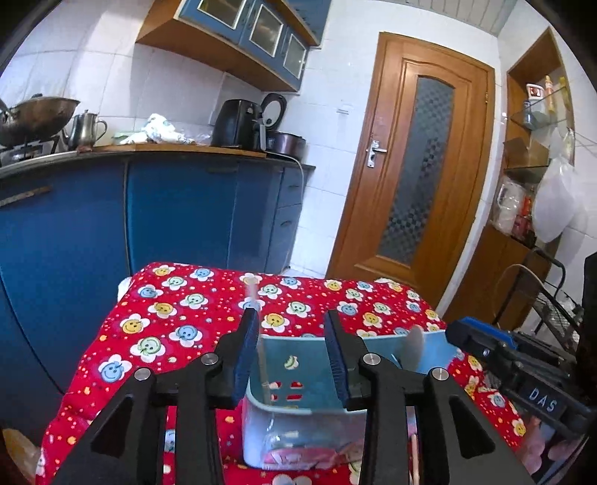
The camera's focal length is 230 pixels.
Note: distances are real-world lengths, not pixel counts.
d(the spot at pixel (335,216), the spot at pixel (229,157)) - 94.1 centimeters.
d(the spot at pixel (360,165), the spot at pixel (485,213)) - 88.6 centimeters.
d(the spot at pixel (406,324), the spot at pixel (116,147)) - 71.4 centimeters.
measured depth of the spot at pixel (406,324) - 36.3 centimeters.
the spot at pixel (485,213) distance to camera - 105.9 centimeters.
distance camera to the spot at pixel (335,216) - 153.2 centimeters.
